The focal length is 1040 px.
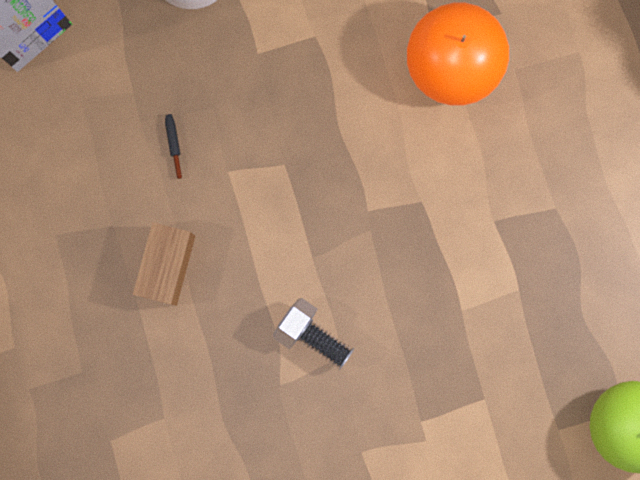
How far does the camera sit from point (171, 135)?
2.560ft

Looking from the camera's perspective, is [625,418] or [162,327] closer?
[625,418]

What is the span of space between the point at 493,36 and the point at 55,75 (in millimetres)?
330

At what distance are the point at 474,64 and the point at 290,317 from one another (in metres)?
0.219

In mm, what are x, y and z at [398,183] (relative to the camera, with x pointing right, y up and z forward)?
(59, 42, 780)

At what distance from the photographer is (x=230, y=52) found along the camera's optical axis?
0.794 meters

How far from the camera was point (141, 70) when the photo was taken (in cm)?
79.4

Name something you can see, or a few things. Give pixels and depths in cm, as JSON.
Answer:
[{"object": "block", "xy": [164, 264], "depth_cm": 75.0}]

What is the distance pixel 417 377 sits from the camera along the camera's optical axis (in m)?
0.765

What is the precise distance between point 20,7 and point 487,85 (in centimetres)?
32.9

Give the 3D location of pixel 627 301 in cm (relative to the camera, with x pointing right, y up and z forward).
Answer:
(22.6, -4.5, 76.7)

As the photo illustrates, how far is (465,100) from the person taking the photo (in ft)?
2.439

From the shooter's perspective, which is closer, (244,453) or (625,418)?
(625,418)

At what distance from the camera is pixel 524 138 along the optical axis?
2.564 ft

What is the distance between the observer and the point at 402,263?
774 mm

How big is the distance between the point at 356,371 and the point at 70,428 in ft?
0.704

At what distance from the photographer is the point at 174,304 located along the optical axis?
0.762m
